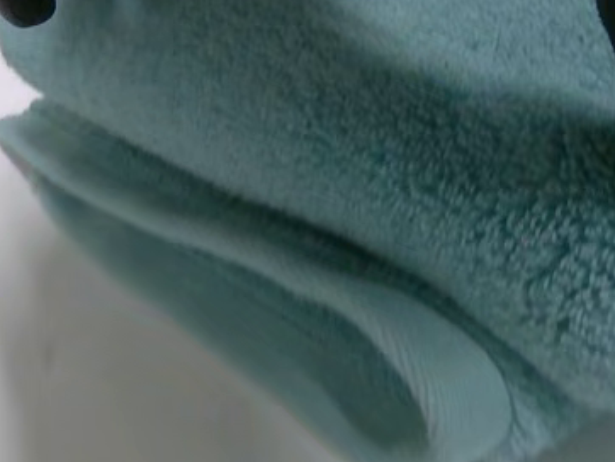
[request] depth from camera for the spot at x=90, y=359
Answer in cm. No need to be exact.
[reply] 21 centimetres from the camera.
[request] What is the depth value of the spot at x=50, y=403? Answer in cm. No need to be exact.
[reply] Estimated at 20 centimetres.
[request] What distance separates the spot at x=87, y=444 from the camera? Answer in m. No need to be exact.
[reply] Roughly 0.20 metres from the viewpoint.
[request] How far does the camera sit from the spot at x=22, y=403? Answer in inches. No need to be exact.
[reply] Estimated at 8 inches.
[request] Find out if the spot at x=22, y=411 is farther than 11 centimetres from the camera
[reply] Yep.
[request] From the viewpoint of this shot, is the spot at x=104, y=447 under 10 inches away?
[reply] Yep.
